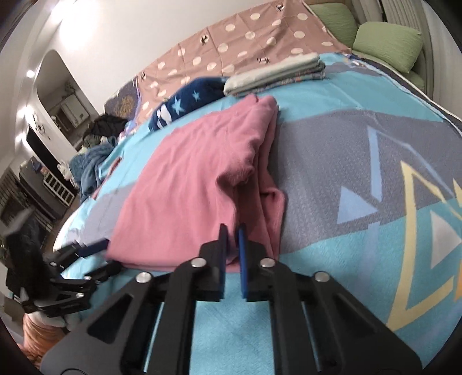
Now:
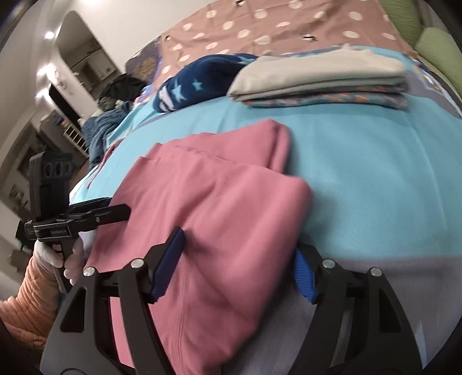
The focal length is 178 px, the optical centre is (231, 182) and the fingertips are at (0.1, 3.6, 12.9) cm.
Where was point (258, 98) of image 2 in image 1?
[242, 91]
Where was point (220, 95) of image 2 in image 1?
[211, 101]
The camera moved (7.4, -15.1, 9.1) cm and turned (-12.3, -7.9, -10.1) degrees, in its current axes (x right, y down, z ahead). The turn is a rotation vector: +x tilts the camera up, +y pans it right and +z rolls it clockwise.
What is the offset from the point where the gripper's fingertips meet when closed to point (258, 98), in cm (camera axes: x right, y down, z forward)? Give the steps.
In image 1: (242, 91)
Lens distortion: too large to triangulate
Depth: about 19.9 cm
Right of the camera: about 3.4 cm
Down from the camera: about -10.3 cm
Offset = (right, down, depth) - fingertips = (3.4, -10.3, 19.9) - (0.1, 3.6, 12.9) = (3.3, -13.9, 7.0) cm
If I closed now, would that point be between the fingertips? no
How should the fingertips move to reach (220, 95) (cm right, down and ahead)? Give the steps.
In image 1: (211, 101)
Lens distortion: too large to triangulate
Depth: about 29.1 cm
Right of the camera: about -1.9 cm
Down from the camera: about -15.5 cm
Offset = (right, down, depth) - fingertips = (-1.9, -15.5, 29.1) - (0.1, 3.6, 12.9) = (-2.0, -19.1, 16.2) cm
If I closed now, would that point be between the fingertips? no
